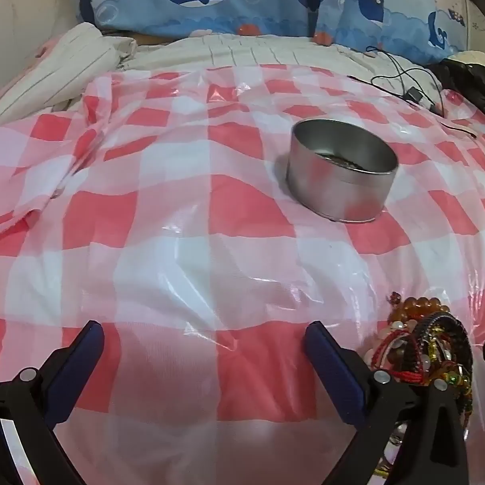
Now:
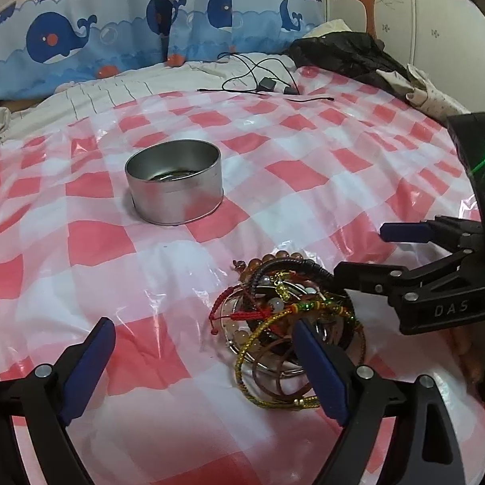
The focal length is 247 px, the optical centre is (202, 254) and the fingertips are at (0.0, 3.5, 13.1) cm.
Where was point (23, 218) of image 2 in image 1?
[146, 149]
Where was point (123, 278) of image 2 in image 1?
[274, 266]
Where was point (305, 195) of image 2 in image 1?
[459, 240]
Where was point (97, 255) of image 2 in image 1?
[241, 225]
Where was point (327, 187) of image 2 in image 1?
[476, 240]
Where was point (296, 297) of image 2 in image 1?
[439, 360]
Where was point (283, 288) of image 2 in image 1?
[435, 347]
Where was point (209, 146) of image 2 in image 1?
[385, 146]
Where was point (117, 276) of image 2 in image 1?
[266, 261]
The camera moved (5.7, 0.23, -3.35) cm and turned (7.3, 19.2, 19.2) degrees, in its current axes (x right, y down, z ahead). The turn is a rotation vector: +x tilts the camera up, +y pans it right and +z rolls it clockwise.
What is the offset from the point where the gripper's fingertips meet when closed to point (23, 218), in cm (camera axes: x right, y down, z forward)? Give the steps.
Match in image 1: (146, 149)
Lens distortion: too large to triangulate
Estimated depth ≈ 21.2 cm
Right of the camera ≈ -19.2 cm
Down from the camera ≈ -3.9 cm
Offset = (right, down, depth) − fingertips = (-19.2, -3.9, 21.2) − (0.0, 3.5, 13.1) = (-19.2, -7.4, 8.1) cm
If I closed now, would that point be between the fingertips? no
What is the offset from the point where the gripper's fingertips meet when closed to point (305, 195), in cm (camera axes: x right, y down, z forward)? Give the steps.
Match in image 1: (459, 240)
Lens distortion: too large to triangulate
Estimated depth ≈ 23.0 cm
Right of the camera ≈ 10.4 cm
Down from the camera ≈ -6.0 cm
Offset = (right, down, depth) − fingertips = (10.4, -6.0, 23.0) − (0.0, 3.5, 13.1) = (10.4, -9.5, 9.9) cm
If I closed now, would that point be between the fingertips? no
